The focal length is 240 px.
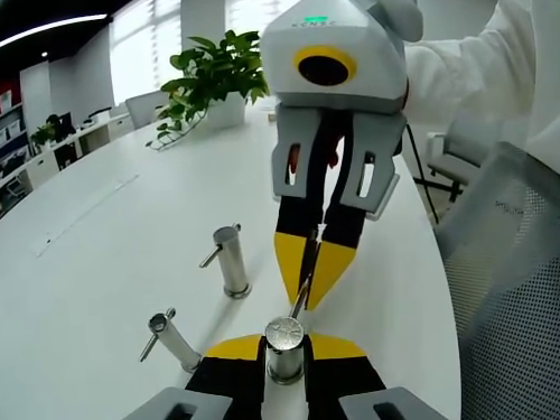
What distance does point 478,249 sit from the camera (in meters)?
0.193

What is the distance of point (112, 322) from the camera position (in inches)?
6.52

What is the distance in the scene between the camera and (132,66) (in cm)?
256.1

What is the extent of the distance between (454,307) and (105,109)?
13.045 feet

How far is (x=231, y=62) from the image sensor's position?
25.53 inches

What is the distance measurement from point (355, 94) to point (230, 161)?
1.323 feet

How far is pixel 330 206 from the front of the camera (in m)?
0.136

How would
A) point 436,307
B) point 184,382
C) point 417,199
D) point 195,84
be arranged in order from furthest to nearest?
point 195,84 > point 417,199 > point 436,307 > point 184,382

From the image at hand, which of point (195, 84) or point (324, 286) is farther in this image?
point (195, 84)

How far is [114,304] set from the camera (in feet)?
0.602

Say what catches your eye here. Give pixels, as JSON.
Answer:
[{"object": "grey mesh chair", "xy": [534, 329]}]

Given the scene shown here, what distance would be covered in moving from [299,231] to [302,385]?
0.357 feet

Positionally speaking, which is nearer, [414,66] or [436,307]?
[414,66]

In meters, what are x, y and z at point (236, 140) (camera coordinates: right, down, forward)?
(-0.117, -0.192, 0.627)

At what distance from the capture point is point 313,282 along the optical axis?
0.136 metres

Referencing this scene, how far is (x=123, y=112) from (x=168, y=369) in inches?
159.38

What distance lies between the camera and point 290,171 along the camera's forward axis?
15.2 centimetres

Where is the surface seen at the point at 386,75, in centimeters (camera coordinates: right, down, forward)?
(4.8, -6.3, 8.8)
